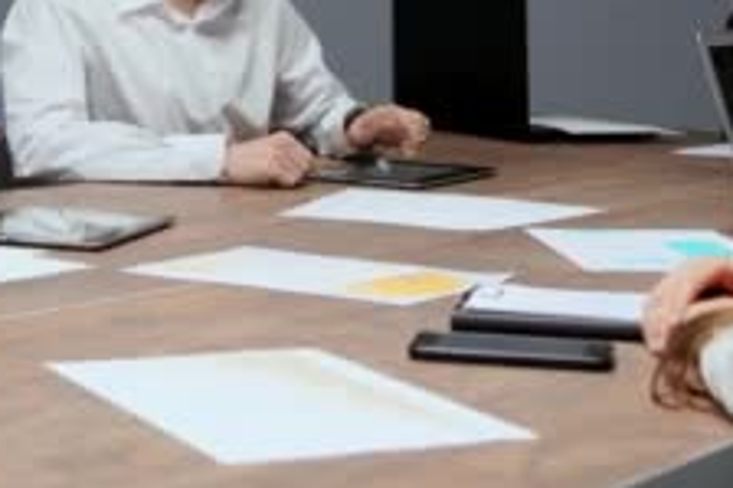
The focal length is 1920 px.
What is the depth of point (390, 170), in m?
2.57
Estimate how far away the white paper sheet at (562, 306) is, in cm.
156.7
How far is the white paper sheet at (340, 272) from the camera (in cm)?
178.8
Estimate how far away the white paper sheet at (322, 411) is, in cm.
125.9
